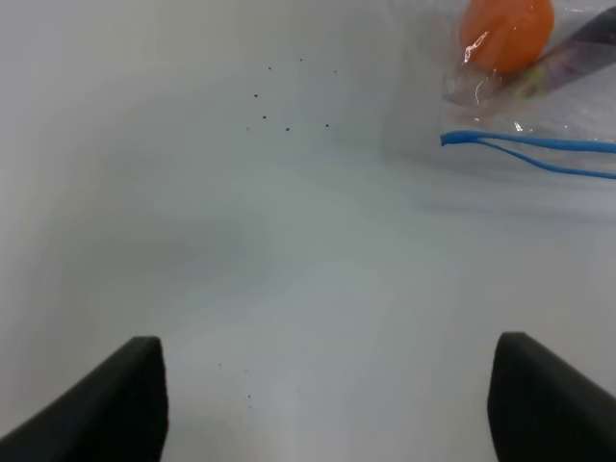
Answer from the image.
**Question:** Taking depth into account, what's the distance between the spot at <509, 81> and the spot at <299, 167>? Answer in a sentence.
**Answer:** The spot at <509, 81> and the spot at <299, 167> sit about 15.7 cm from each other.

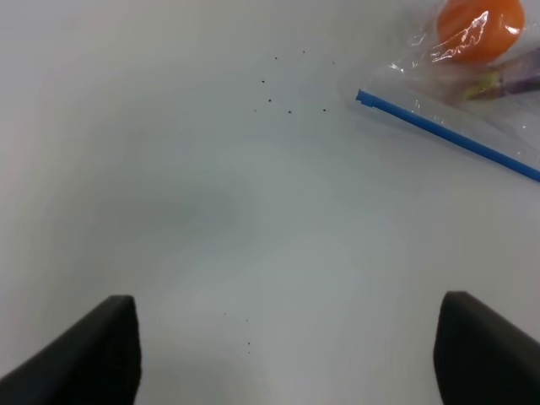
**Question:** Taking depth into account, what's the distance between the spot at <164, 221> and the spot at <7, 251>? Answer in a sentence.
**Answer:** The spot at <164, 221> and the spot at <7, 251> sit about 10.5 cm from each other.

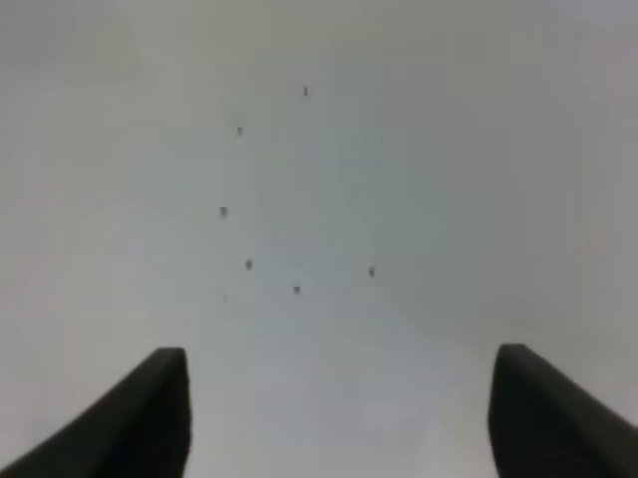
**Question:** Taking depth into account, what's the distance between the spot at <157, 331> and the spot at <353, 316>? Answer in a sentence.
**Answer:** The spot at <157, 331> and the spot at <353, 316> sit about 6.8 cm from each other.

